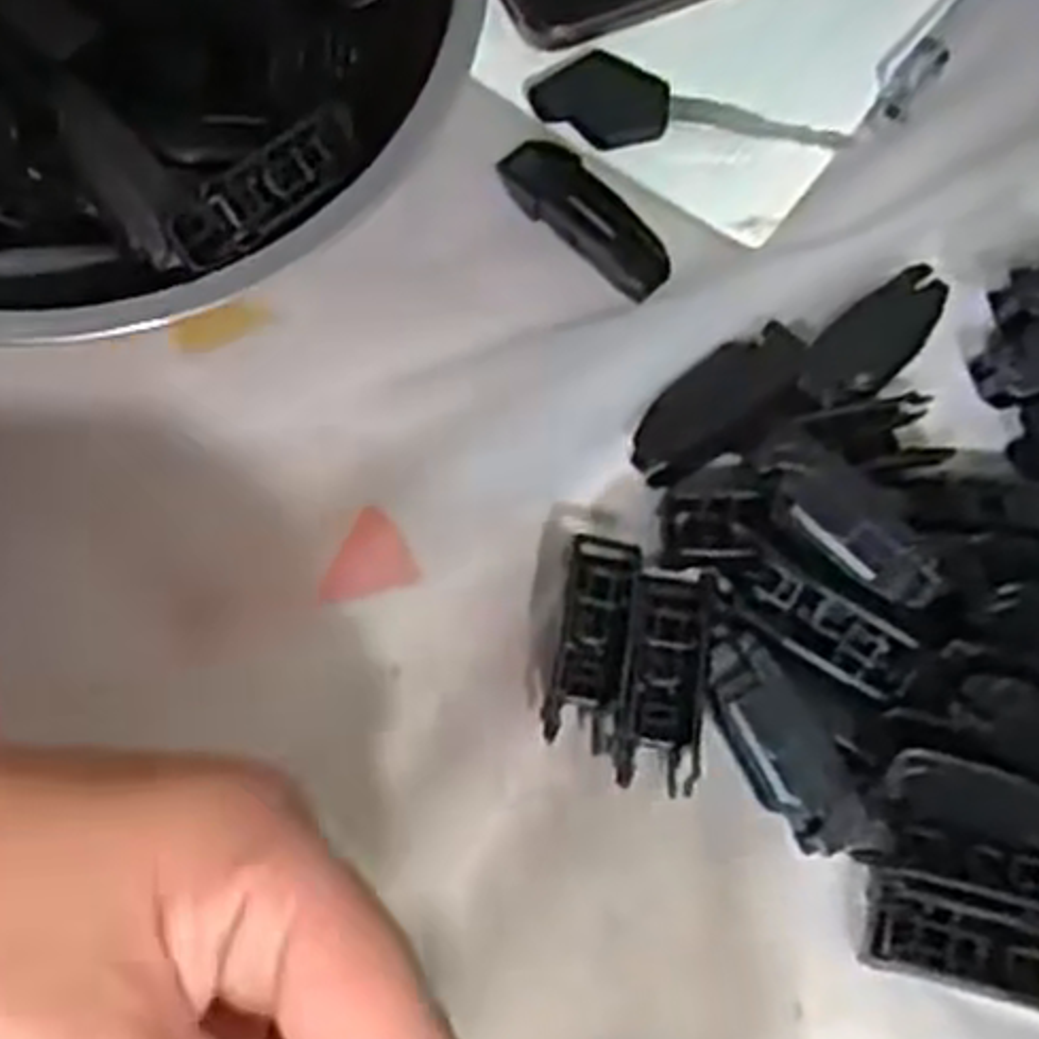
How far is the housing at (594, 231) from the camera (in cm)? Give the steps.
Edges: (512, 150), (660, 288)
Actual size ≈ 5.2 cm
Size in the image = √((660 - 512)² + (288 - 150)²) = 202 px
Focal length ≈ 1490 px
Depth = focal length · actual size / size in the image = 1490 · 5.2 / 202 = 38.4 cm
